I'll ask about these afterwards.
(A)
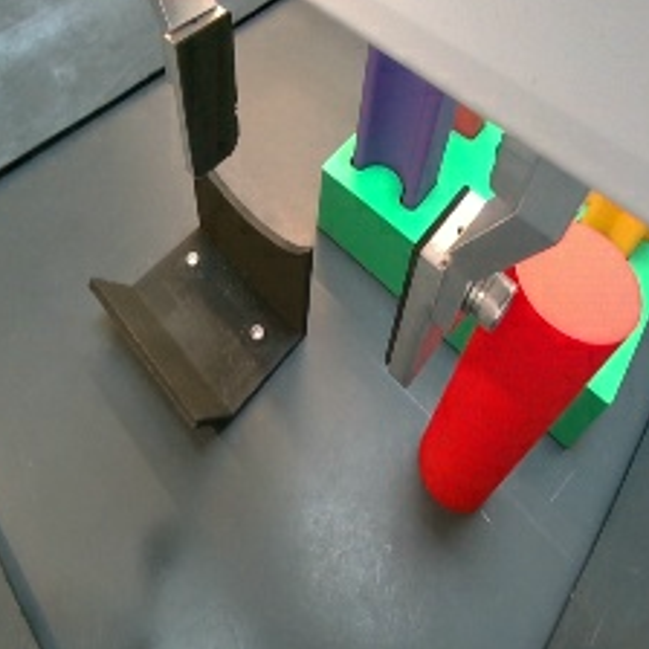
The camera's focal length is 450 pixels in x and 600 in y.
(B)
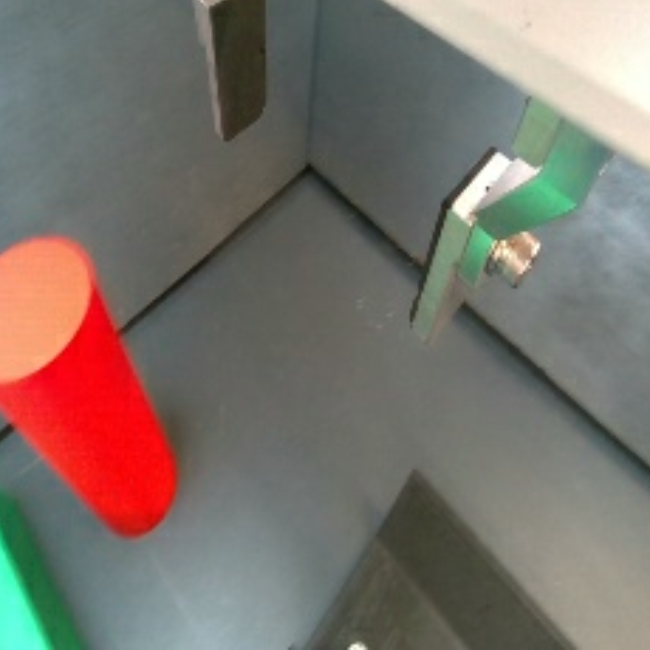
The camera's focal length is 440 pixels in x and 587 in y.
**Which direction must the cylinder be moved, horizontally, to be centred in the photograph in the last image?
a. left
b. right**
b.

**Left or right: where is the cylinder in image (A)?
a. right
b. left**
a.

